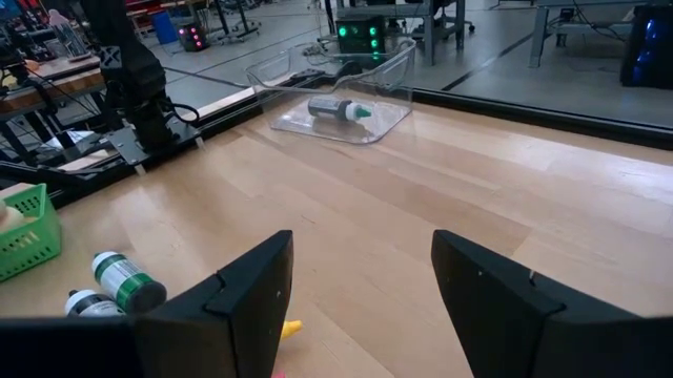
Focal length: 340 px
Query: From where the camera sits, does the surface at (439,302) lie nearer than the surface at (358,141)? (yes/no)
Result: yes
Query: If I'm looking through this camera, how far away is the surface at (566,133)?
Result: 16.7 inches
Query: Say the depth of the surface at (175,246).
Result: 14.9 inches
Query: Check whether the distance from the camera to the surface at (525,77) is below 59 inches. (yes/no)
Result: no
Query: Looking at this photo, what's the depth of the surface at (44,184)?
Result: 17.3 inches
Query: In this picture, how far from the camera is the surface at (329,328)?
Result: 10.4 inches
